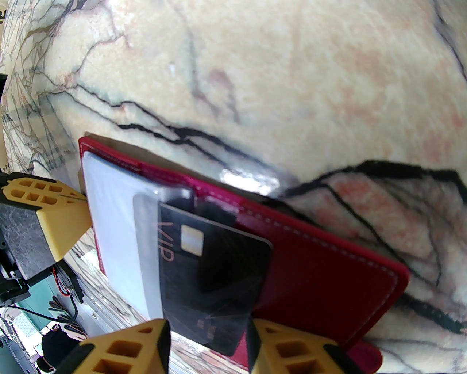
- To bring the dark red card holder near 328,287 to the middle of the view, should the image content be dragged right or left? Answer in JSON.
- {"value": "left"}
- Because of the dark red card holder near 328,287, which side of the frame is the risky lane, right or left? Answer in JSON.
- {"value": "right"}
